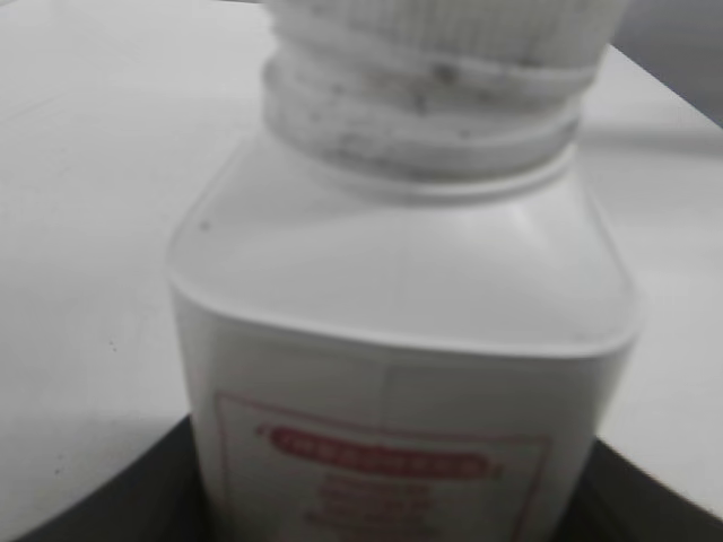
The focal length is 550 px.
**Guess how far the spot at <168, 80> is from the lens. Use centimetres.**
37.6

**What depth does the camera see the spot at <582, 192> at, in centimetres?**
27.7

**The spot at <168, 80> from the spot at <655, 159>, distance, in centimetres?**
30.9

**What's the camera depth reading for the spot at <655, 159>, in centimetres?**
32.1

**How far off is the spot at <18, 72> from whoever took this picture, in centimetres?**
36.1

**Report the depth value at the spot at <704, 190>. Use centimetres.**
29.1

